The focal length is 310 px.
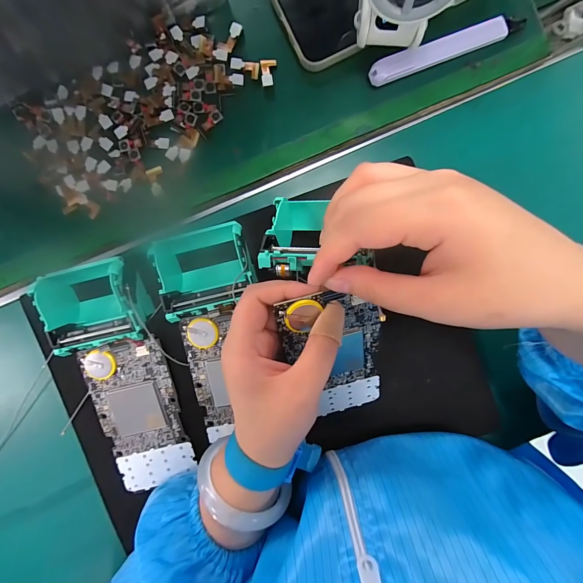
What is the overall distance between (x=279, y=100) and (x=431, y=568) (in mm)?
323

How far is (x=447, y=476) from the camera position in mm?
205

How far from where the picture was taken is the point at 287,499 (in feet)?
0.73

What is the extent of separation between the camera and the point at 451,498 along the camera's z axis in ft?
0.63

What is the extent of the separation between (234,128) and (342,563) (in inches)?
11.73

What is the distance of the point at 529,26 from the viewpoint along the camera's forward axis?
24.8 centimetres

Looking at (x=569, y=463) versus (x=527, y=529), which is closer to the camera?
(x=527, y=529)

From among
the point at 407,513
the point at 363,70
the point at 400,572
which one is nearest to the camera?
the point at 400,572

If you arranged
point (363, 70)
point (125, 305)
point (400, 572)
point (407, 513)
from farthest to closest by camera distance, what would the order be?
point (363, 70)
point (125, 305)
point (407, 513)
point (400, 572)

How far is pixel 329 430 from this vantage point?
0.25 metres

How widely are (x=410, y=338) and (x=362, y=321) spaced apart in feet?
0.28

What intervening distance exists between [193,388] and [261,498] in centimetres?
9.6

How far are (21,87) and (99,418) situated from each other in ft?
0.87

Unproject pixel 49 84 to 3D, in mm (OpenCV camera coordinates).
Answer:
(-189, -162, 240)

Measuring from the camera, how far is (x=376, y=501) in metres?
0.19

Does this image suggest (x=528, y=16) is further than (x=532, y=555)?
Yes

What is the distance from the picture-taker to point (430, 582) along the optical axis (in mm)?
157

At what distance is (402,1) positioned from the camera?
7.33 inches

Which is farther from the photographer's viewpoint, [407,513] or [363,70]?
[363,70]

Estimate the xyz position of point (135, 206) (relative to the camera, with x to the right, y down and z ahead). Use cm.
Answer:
(-12.5, -6.8, 24.7)

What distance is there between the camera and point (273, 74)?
0.807 ft

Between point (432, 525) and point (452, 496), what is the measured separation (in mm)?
26

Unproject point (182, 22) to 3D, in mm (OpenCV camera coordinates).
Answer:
(-85, -210, 241)
